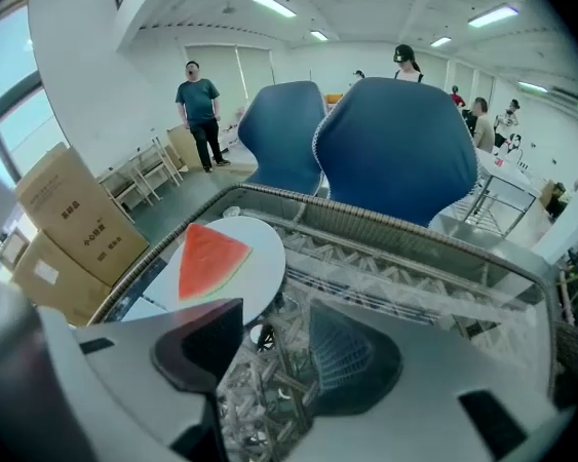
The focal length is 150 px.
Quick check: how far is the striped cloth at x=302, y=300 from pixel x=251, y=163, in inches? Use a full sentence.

I can't answer that: there isn't a striped cloth in the photo.

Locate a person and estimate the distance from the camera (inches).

x=197, y=106, 62.0 in

